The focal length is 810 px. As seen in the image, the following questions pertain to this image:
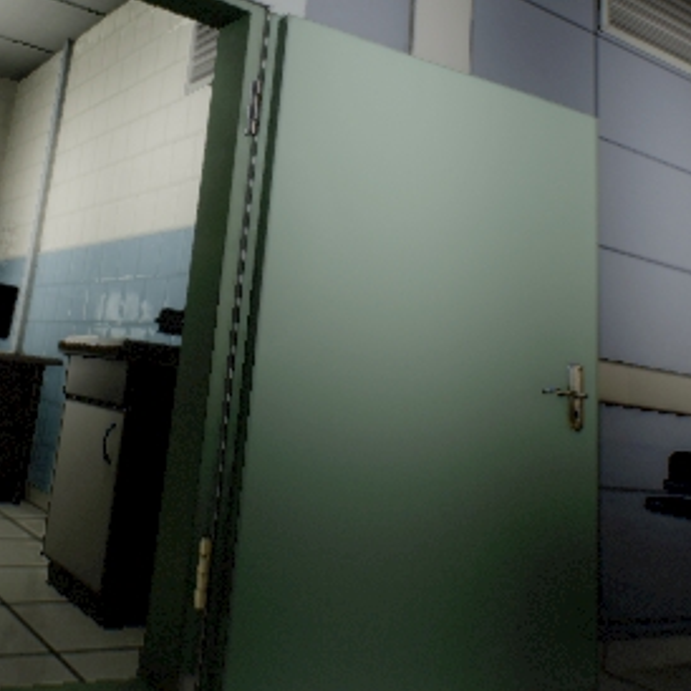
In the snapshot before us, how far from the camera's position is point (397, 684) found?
107 inches

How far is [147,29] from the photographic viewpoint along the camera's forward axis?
15.3 ft

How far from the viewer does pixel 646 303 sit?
3.91m

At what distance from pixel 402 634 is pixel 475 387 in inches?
30.9

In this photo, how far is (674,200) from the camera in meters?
4.09

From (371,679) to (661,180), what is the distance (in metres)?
2.62

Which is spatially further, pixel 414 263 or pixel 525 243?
pixel 525 243

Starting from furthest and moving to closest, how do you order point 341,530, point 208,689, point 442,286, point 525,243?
point 525,243 > point 442,286 > point 341,530 > point 208,689

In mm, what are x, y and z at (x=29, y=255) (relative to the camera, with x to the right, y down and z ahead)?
(-2317, -646, 5630)

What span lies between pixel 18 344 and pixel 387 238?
379 cm

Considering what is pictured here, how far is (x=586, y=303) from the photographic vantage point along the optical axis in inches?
128

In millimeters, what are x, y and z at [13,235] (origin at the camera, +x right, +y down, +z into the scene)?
(-2670, -869, 6143)

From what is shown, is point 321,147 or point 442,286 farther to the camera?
point 442,286

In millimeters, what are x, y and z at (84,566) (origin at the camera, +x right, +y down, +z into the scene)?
(-975, 783, 3090)

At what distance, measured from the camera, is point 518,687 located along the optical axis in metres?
3.00

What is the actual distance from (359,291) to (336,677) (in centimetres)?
109

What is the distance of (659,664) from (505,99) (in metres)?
2.33

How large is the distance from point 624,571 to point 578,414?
890mm

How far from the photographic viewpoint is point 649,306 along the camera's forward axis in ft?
12.9

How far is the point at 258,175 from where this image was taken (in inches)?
97.6

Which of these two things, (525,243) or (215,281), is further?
(525,243)

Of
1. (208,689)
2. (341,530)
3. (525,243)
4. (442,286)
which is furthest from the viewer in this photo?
(525,243)

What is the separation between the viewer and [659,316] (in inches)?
156
